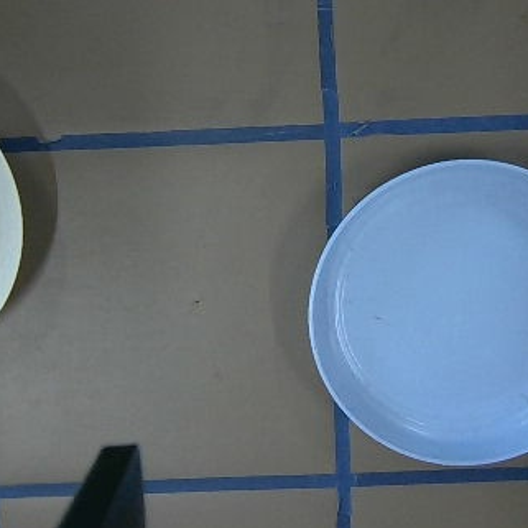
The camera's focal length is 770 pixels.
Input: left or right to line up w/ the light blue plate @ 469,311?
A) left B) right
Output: B) right
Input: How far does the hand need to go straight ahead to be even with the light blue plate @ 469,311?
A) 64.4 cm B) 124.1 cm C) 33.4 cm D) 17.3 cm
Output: C) 33.4 cm
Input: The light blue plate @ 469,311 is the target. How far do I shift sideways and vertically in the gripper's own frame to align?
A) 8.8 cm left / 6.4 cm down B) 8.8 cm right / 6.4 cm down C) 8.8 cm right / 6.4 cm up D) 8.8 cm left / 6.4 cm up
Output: B) 8.8 cm right / 6.4 cm down
